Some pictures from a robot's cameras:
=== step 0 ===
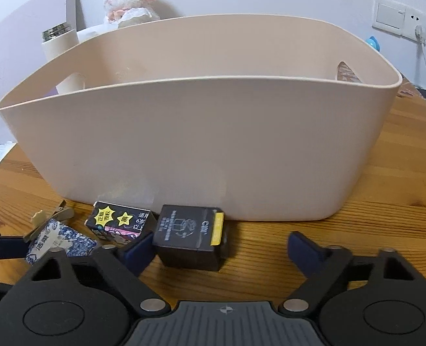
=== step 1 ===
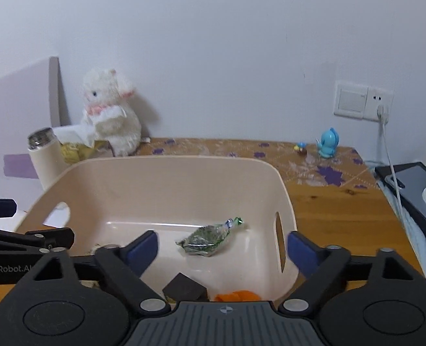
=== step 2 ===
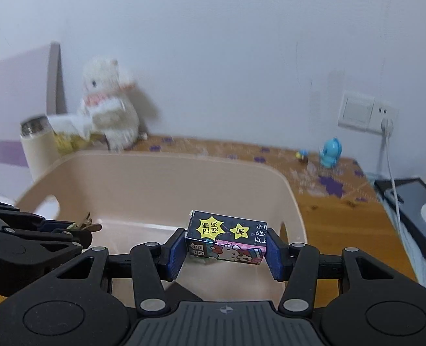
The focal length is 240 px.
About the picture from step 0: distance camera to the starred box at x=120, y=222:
7 inches
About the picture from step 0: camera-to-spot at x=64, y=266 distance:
3 inches
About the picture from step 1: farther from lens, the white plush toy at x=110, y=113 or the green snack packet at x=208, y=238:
The white plush toy
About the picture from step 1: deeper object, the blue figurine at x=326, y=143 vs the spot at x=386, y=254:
The blue figurine at x=326, y=143
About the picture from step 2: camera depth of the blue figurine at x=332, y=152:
20 inches
